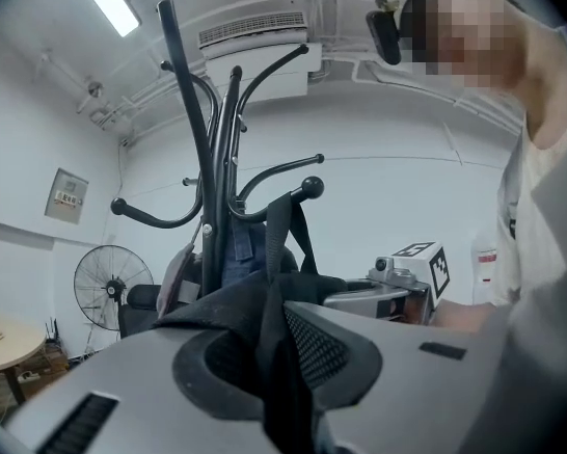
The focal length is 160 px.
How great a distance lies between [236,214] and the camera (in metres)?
0.173

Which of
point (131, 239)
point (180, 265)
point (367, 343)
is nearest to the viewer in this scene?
point (367, 343)

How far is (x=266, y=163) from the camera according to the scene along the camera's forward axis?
1.337 meters

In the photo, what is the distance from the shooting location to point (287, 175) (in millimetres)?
1297

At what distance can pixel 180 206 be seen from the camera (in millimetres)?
1354

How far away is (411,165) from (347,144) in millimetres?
664

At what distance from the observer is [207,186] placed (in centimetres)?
16.4

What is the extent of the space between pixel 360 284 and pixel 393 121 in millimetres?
1967

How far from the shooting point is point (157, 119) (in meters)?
1.465

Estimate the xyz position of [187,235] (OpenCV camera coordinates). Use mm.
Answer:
(-868, 81, 1270)

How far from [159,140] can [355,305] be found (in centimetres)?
252.0

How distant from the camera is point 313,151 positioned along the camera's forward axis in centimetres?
131.8

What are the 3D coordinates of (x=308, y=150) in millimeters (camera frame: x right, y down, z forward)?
(238, -694, 1325)

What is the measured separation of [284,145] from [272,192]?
1.594 feet

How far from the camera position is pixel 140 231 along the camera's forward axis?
1.321 metres

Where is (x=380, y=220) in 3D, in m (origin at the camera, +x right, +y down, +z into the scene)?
(0.775, -0.045, 1.156)

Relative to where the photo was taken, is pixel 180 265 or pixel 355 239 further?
pixel 355 239

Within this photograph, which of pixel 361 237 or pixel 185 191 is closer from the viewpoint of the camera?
pixel 361 237

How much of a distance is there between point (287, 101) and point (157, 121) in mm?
1759

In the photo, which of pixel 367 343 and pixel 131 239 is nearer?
pixel 367 343

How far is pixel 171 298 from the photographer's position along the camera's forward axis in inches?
5.95

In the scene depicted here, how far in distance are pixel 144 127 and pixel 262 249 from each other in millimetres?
2730

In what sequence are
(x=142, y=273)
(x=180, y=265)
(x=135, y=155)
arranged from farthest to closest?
(x=135, y=155) > (x=142, y=273) > (x=180, y=265)
